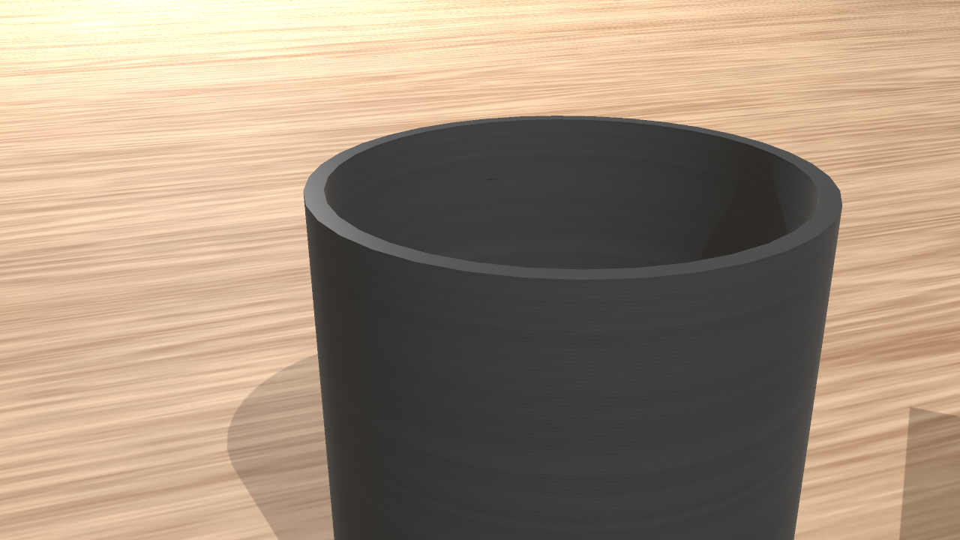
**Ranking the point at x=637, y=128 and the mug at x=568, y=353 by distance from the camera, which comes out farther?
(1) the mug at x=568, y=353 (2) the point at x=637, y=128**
2

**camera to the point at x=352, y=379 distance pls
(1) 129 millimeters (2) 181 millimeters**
1

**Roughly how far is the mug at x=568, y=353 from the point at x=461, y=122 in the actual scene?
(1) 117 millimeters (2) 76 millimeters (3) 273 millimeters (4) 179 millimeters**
2

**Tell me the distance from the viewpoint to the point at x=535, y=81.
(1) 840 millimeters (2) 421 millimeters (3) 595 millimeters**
3

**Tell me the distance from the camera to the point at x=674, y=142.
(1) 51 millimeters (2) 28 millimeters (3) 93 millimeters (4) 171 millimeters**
4

